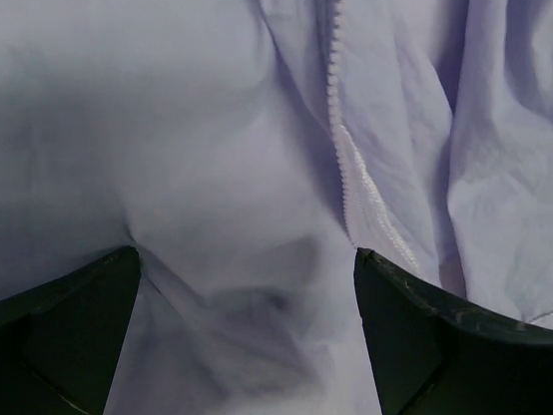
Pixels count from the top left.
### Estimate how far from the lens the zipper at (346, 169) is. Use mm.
163

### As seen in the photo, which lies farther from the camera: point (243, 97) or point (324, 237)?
point (324, 237)

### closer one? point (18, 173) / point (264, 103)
point (18, 173)

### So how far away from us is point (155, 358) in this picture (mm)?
155

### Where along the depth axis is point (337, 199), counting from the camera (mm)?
170

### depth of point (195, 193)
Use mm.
137

